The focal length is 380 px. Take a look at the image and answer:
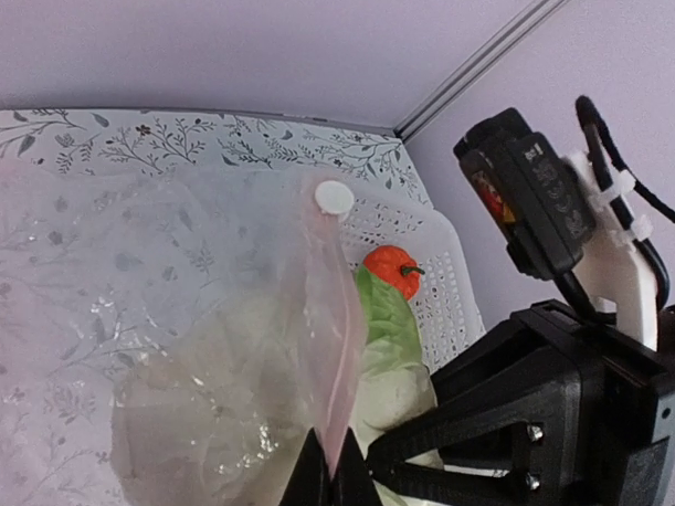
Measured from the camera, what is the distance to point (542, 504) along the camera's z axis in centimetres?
9.2

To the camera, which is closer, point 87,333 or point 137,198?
point 87,333

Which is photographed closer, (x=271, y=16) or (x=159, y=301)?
(x=159, y=301)

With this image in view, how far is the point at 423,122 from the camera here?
73.3cm

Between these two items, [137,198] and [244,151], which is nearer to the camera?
[137,198]

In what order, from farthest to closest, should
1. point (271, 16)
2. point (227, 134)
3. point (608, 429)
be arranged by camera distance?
point (227, 134) > point (271, 16) > point (608, 429)

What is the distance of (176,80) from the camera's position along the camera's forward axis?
1.398 ft

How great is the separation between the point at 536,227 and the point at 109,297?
0.35 metres

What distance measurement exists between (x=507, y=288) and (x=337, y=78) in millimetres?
475

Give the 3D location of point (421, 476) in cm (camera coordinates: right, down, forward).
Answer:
(2.9, 7.8, 11.3)

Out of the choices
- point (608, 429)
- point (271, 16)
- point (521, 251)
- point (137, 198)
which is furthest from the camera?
point (271, 16)

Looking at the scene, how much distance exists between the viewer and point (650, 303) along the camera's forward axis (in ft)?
0.31

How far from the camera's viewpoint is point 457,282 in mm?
467

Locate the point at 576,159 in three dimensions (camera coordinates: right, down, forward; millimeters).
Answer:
(76, -30, 101)

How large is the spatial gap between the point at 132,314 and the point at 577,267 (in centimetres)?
35.3

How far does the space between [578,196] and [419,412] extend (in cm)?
9.1

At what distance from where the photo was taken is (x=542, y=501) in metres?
0.09

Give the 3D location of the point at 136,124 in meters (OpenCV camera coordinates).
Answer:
(-0.251, -0.161, 0.407)

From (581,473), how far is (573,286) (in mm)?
65

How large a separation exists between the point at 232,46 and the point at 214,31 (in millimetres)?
37

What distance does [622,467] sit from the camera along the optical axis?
0.08 metres

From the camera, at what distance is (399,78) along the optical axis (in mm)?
612

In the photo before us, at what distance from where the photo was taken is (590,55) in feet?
1.53
